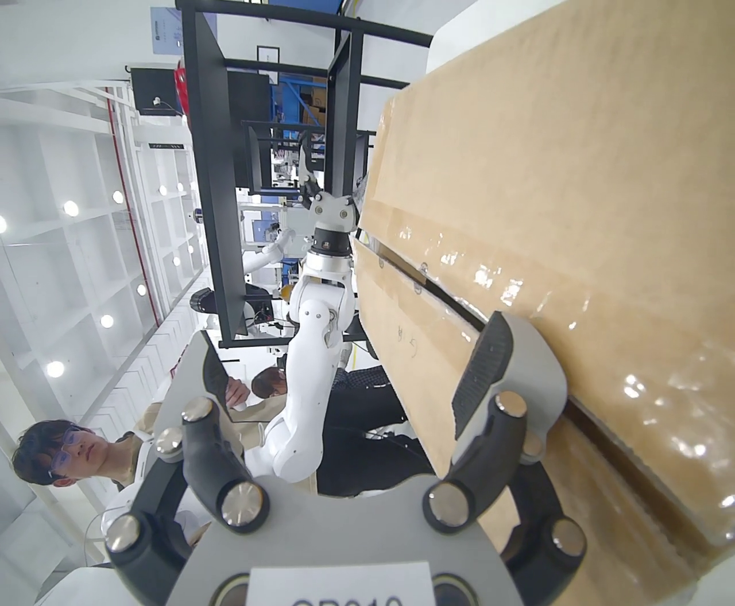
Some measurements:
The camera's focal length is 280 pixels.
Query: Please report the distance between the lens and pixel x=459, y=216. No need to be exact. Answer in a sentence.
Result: In camera coordinates, pixel x=459, y=216 has a depth of 0.14 m.
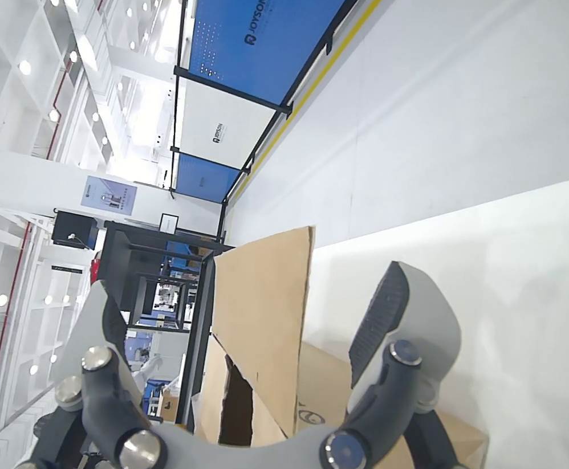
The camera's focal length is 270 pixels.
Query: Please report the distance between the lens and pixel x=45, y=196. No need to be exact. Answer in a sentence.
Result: In camera coordinates, pixel x=45, y=196 has a depth of 3.36 m.
